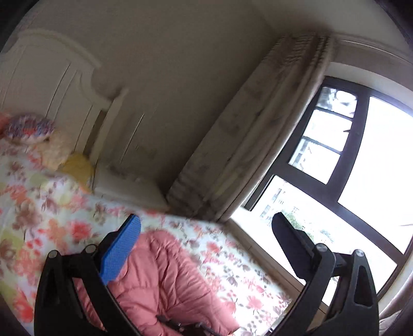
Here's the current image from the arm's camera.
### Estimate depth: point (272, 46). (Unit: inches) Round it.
It's roughly 48 inches from the lens.

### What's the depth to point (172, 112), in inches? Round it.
About 46 inches.

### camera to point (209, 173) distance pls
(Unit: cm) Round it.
115 centimeters.

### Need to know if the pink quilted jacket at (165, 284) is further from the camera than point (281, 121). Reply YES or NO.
NO

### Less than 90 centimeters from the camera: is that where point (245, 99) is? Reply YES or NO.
NO

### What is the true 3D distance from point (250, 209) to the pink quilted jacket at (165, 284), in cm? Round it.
114 centimeters

